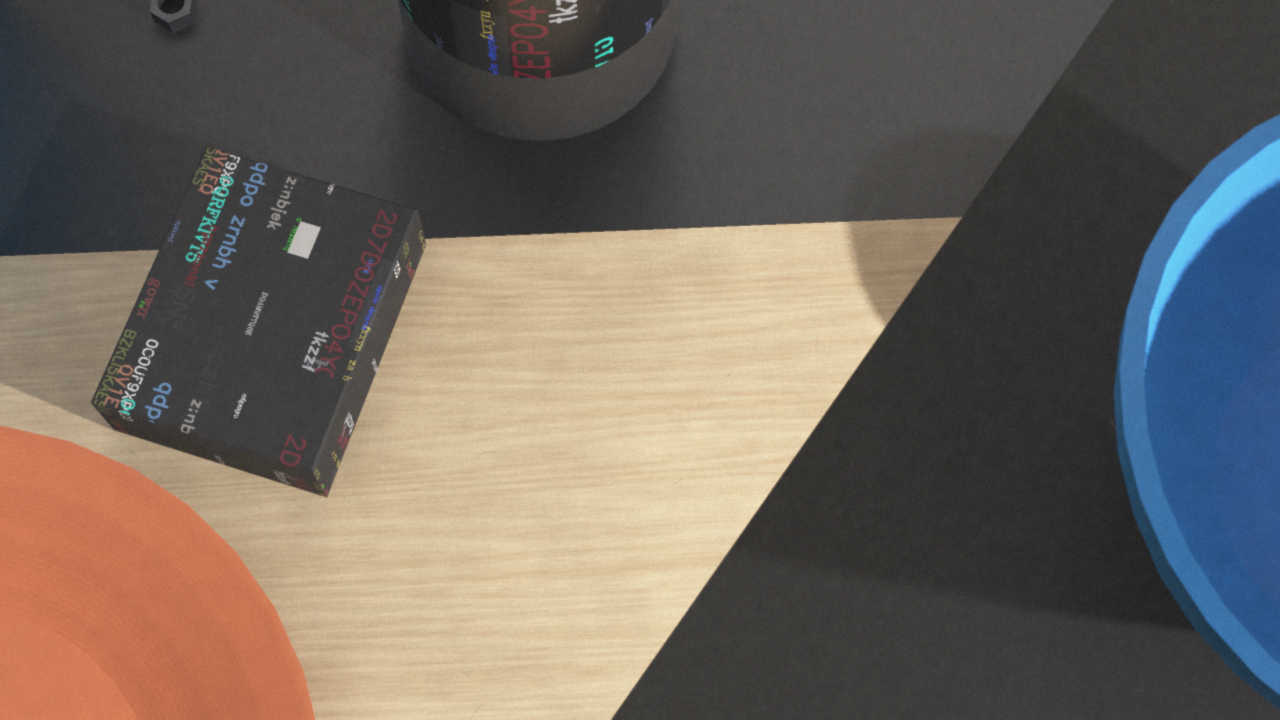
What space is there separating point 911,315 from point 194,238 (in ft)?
0.99

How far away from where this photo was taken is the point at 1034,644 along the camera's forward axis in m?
0.25

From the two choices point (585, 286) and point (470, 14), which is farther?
point (585, 286)

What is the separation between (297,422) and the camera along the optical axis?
493 millimetres

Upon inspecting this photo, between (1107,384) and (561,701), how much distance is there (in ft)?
0.88

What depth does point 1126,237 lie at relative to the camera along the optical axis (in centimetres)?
26.7

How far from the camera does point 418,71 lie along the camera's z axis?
0.56 m

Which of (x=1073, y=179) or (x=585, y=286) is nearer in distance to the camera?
(x=1073, y=179)

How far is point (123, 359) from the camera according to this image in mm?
498

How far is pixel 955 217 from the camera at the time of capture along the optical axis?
0.55m

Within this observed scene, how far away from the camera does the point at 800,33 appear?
1.870 feet

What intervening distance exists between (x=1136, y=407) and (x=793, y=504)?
5.4cm

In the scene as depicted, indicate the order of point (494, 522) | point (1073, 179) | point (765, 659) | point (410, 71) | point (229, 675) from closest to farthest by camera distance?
point (765, 659) → point (1073, 179) → point (229, 675) → point (494, 522) → point (410, 71)

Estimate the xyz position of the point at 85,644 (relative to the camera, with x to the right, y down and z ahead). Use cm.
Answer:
(-15.6, 8.0, 49.3)

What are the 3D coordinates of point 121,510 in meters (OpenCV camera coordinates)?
(-0.145, 0.042, 0.490)

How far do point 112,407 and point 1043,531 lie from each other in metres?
0.32

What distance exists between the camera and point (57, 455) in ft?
1.61
